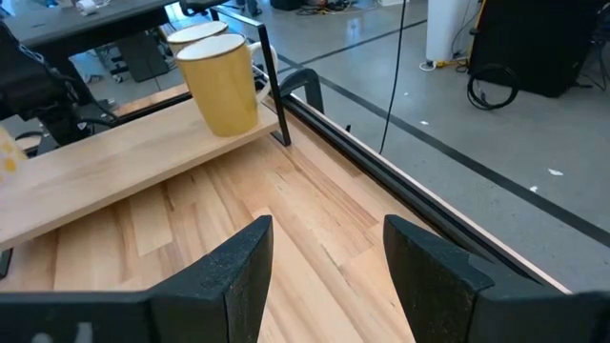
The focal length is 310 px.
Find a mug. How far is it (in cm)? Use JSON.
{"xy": [214, 60], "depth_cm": 37.4}
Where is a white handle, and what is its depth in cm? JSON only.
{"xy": [257, 46], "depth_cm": 41.1}
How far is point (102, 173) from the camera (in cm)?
42.3
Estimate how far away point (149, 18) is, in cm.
84.3
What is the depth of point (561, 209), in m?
1.275
